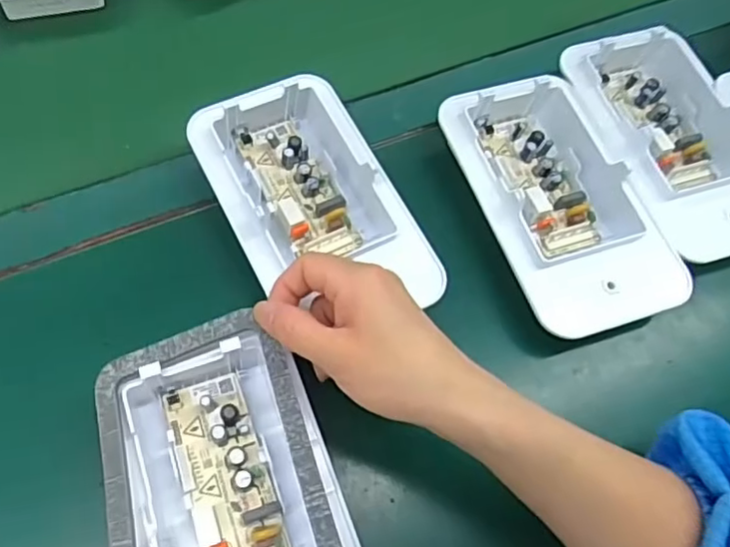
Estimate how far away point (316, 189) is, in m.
0.353
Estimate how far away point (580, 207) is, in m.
0.365
